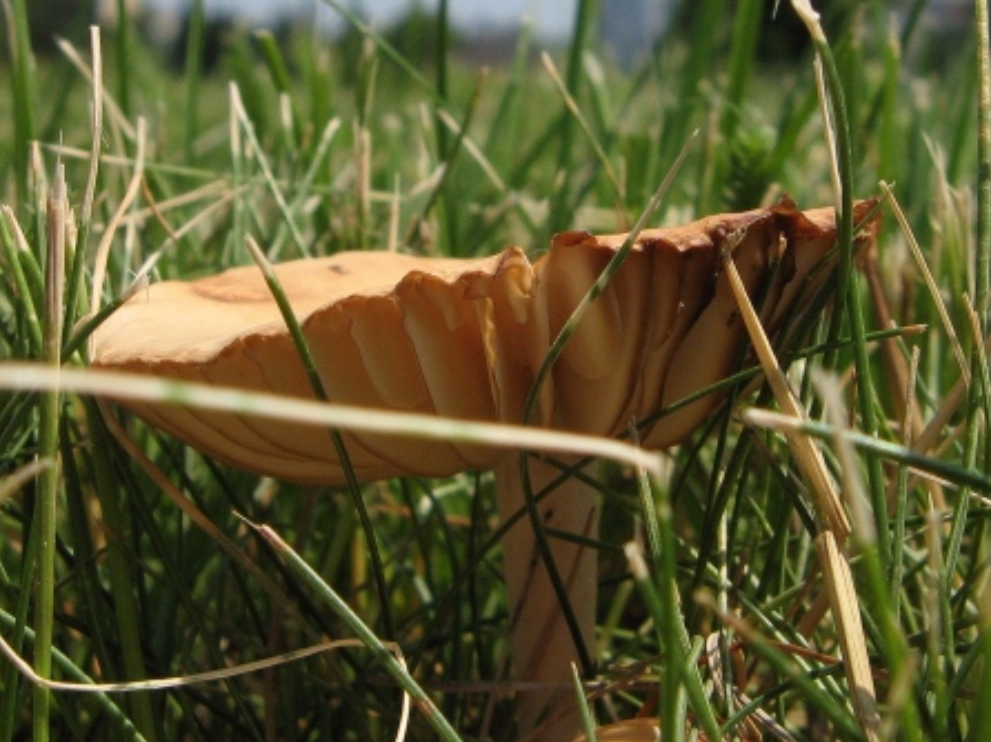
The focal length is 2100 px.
What's the length of the vector from the mushroom at <485, 374> to the mushroom stem at <543, 596>? In cm, please. Format: JSON Answer: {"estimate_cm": 2.2}
